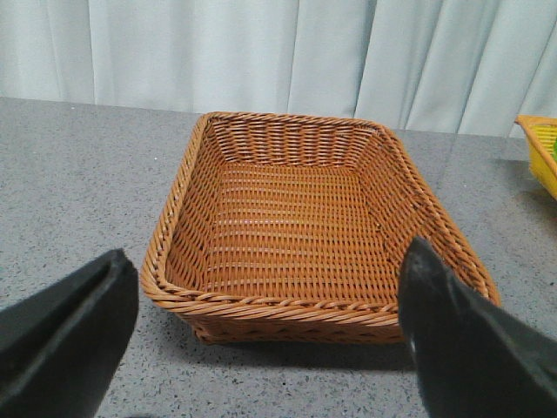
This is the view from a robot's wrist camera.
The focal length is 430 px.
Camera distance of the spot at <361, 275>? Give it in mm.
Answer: 378 millimetres
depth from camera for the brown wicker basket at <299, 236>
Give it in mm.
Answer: 418 millimetres
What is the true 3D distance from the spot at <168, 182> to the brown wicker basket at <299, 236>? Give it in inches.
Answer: 7.3 inches
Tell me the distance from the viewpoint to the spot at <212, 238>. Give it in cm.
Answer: 40.2 centimetres
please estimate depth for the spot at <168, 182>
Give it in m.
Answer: 0.508 metres
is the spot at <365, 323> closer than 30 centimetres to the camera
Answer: yes
